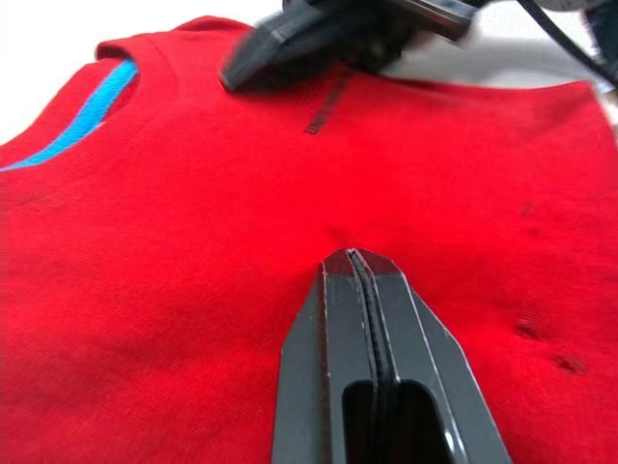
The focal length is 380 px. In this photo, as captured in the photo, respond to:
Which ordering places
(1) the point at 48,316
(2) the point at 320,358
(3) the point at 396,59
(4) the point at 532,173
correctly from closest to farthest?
(2) the point at 320,358 < (1) the point at 48,316 < (4) the point at 532,173 < (3) the point at 396,59

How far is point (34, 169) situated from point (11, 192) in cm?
1.1

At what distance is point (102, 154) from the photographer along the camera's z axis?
0.128 meters

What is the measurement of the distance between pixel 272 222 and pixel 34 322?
0.063 meters

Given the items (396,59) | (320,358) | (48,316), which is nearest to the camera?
(320,358)

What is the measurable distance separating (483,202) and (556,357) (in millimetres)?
51

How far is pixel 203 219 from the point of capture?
0.111 m

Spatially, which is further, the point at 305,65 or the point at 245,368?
the point at 305,65

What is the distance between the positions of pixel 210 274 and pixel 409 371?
0.057 metres

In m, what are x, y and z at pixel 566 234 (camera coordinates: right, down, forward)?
(0.076, 0.001, 0.111)

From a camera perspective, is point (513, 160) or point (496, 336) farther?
point (513, 160)

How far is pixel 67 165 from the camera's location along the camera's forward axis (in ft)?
0.406

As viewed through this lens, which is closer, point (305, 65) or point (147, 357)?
point (147, 357)

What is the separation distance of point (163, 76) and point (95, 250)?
0.089 meters

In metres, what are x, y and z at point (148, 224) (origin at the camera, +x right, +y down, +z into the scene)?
(-0.046, -0.002, 0.107)

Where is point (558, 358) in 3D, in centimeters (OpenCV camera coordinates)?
(5.7, 2.9, 8.6)

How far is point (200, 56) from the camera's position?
16.9 cm

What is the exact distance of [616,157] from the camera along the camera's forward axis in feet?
0.421

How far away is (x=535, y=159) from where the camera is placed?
5.35 inches

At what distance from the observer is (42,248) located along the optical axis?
10.0 centimetres

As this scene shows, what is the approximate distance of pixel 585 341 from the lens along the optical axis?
0.290 ft

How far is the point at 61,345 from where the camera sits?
0.083m

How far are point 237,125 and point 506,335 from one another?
0.109 m
